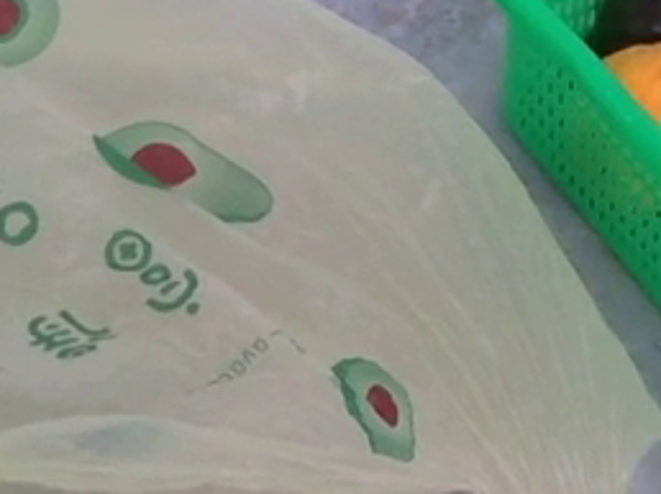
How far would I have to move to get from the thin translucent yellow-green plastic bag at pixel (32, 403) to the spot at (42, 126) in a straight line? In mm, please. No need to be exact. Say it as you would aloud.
one hundred seven millimetres

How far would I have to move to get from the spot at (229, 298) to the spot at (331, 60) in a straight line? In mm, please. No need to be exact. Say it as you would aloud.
one hundred six millimetres

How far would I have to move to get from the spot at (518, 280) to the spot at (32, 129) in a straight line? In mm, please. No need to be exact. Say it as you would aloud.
one hundred eighty-one millimetres

